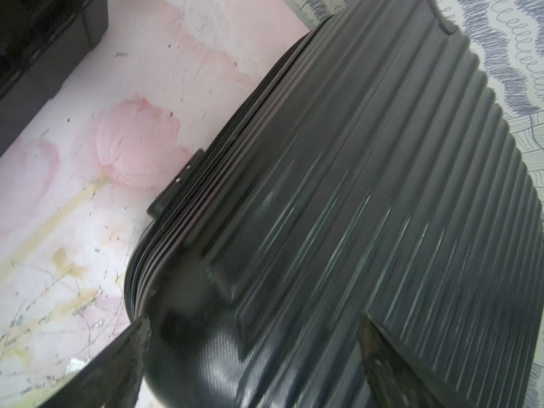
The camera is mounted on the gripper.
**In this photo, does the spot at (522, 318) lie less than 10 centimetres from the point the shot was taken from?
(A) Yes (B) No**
(B) No

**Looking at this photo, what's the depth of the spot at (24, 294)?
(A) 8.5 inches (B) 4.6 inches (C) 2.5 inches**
(A) 8.5 inches

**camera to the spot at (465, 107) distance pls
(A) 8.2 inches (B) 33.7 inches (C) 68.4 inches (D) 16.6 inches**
(A) 8.2 inches

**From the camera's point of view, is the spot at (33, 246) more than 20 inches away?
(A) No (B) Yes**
(A) No

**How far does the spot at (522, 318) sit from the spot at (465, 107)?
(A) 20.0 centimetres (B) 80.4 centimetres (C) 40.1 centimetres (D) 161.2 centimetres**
(A) 20.0 centimetres

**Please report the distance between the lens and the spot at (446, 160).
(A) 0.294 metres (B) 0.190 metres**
(B) 0.190 metres

